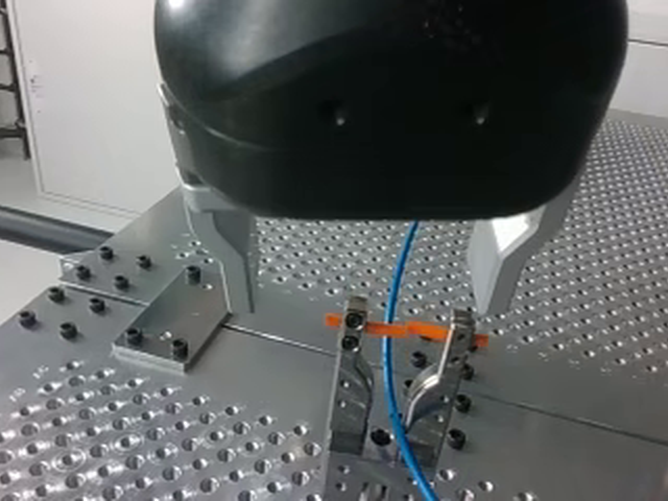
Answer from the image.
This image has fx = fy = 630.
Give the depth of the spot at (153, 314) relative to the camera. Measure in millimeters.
411 mm
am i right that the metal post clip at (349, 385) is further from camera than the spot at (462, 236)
no
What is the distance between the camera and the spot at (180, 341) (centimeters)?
38.1 cm
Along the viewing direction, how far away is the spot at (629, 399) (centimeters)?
39.4 cm
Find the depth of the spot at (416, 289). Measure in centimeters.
47.9 cm
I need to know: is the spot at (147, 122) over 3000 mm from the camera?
no
